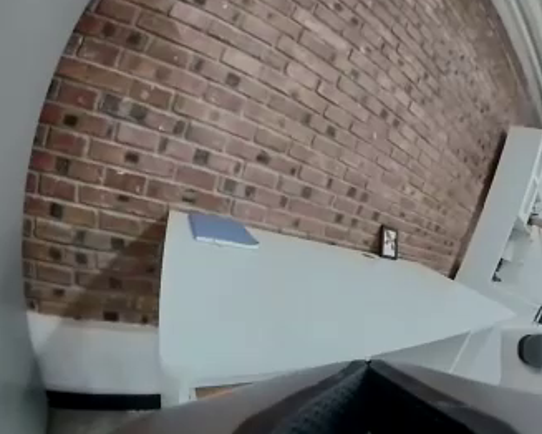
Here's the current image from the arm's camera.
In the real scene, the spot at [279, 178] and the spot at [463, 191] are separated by 120.7 centimetres, point to point.
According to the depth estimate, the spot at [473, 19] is 91.7 centimetres from the camera.
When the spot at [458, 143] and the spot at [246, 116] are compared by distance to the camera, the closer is the spot at [246, 116].
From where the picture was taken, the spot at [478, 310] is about 61.4 centimetres away.
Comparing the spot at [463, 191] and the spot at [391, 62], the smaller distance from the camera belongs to the spot at [391, 62].
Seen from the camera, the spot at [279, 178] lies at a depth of 85.6 centimetres.
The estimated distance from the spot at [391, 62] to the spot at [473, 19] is 77.1 centimetres.
